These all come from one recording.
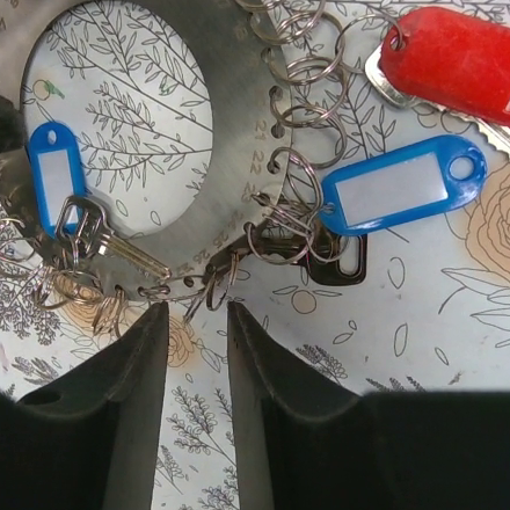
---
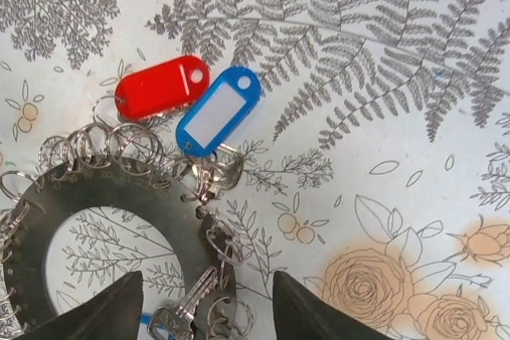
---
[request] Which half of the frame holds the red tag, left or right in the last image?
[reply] left
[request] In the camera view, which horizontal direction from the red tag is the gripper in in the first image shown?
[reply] left
